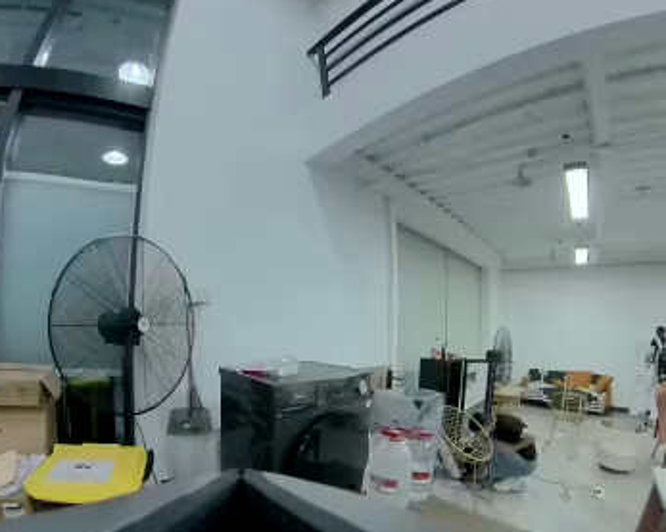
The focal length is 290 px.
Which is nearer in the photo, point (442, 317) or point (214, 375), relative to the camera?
point (214, 375)

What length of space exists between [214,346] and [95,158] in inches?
60.52

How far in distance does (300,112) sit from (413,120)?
1039mm

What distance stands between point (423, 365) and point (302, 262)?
2.039m

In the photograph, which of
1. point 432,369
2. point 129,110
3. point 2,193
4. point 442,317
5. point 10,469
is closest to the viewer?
point 10,469

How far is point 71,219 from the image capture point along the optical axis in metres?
1.367

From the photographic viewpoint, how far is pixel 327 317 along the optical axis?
2363mm

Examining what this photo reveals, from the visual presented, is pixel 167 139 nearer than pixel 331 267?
Yes

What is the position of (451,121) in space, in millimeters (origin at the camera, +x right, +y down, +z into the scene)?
(980, -1150, 2350)

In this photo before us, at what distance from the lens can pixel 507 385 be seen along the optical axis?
4.646 meters

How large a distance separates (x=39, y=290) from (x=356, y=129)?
2.322 m

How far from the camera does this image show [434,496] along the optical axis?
1.949 metres

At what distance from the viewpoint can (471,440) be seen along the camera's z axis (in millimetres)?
2462

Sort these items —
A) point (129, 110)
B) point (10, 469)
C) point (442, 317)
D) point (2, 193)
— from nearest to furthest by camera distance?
point (10, 469), point (2, 193), point (129, 110), point (442, 317)

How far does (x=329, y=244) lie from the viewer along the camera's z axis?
2.506 meters

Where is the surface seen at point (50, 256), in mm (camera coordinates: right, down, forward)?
(-1651, -150, 1235)

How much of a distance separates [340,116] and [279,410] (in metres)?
2.060

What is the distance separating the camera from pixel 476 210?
4.148 m

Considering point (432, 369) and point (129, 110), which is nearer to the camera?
point (129, 110)

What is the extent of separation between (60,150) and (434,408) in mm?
3499

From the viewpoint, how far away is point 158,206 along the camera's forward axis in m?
1.481

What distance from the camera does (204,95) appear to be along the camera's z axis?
6.045ft

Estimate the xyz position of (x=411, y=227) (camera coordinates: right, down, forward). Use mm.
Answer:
(1005, -496, 3907)
